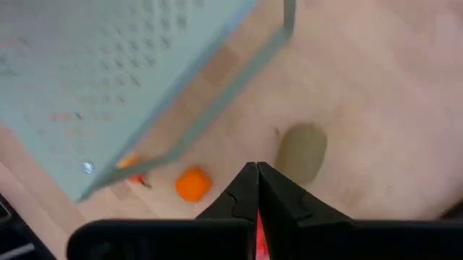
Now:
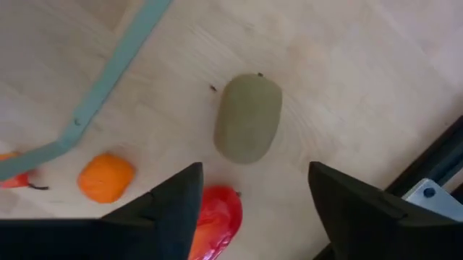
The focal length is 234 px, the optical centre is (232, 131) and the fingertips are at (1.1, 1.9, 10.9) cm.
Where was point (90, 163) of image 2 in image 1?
[185, 173]
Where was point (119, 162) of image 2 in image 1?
[203, 175]
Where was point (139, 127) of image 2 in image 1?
[221, 152]
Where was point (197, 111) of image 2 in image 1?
[263, 146]
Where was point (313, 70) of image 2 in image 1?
[354, 125]
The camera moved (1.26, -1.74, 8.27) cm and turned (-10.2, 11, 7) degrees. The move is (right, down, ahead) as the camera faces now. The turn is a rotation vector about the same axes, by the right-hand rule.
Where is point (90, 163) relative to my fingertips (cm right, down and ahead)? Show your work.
Same point in image 1: (185, 173)
Lens distortion: small
Corrected for the turn = (185, 173) rotated by (10.2, -11, -7) degrees = (140, 140)
Disparity in x = 140 - 90 = 50 px
Pixels from centre = 140 - 232 = -92 px
Depth = (focal length · move right - pixels from centre · move ahead) / disparity = (234 · 1.26 - (-92) · 8.27) / 50 = (294.84 - (-760.84)) / 50 = 1055.68 / 50 = 21.1 cm
Right of the camera ≈ -12.9 cm
Down from the camera ≈ 3.0 cm
Offset = (right, down, depth) - fingertips = (-12.9, 3.0, 21.1) - (1.1, 1.9, 10.9) = (-14.0, 1.1, 10.2) cm
Would closing now pinch that exact spot? no
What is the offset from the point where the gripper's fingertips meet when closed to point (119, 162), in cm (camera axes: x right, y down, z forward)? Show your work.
Same point in image 1: (203, 175)
Lens distortion: small
Corrected for the turn = (203, 175) rotated by (10.2, -11, -7) degrees = (160, 140)
Disparity in x = 160 - 119 = 41 px
Pixels from centre = 160 - 232 = -72 px
Depth = (focal length · move right - pixels from centre · move ahead) / disparity = (234 · 1.26 - (-72) · 8.27) / 41 = (294.84 - (-595.44)) / 41 = 890.28 / 41 = 21.7 cm
Right of the camera = (x - centre x) · depth / focal length = (119 - 232) · 21.7 / 234 = -10.5 cm
Down from the camera = (y - centre y) · depth / focal length = (162 - 131) · 21.7 / 234 = 2.9 cm
Offset = (right, down, depth) - fingertips = (-10.5, 2.9, 21.7) - (1.1, 1.9, 10.9) = (-11.6, 1.0, 10.8) cm
Would closing now pinch that exact spot? no
